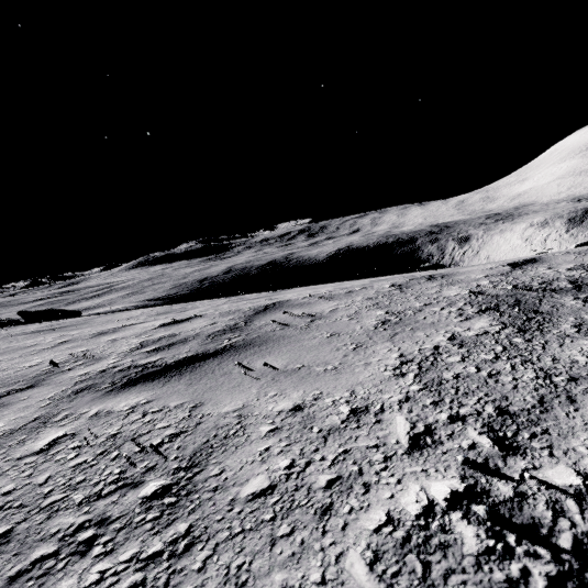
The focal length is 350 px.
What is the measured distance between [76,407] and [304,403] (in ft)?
4.60

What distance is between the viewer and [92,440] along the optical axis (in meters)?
1.55

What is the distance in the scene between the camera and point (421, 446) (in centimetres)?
114

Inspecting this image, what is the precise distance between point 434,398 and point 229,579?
3.24 ft

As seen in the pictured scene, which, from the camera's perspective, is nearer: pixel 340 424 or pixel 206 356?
pixel 340 424

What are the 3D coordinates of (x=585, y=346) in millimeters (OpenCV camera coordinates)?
(1329, 246, 1679)

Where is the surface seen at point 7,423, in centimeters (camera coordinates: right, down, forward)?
(-164, 74, 192)

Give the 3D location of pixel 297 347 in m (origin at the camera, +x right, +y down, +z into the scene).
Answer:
(0.02, 0.37, 2.41)

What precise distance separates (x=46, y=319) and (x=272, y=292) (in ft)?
29.1

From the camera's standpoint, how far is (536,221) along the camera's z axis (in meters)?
71.5

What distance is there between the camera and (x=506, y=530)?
0.81 meters

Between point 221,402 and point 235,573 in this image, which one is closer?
point 235,573

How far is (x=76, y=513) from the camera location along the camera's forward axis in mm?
1074

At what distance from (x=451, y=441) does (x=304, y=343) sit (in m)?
1.40

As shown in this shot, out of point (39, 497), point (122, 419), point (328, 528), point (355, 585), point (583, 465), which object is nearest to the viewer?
point (355, 585)

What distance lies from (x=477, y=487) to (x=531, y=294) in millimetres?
2286

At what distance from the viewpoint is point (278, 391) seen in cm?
174

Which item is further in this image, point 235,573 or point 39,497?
point 39,497

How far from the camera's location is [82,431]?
1.66 meters

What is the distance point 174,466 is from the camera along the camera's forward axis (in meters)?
1.25

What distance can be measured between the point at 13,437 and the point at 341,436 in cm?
167

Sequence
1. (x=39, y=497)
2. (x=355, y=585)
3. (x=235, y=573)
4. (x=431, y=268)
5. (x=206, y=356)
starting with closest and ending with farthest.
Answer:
1. (x=355, y=585)
2. (x=235, y=573)
3. (x=39, y=497)
4. (x=206, y=356)
5. (x=431, y=268)

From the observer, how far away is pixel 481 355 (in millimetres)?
1771
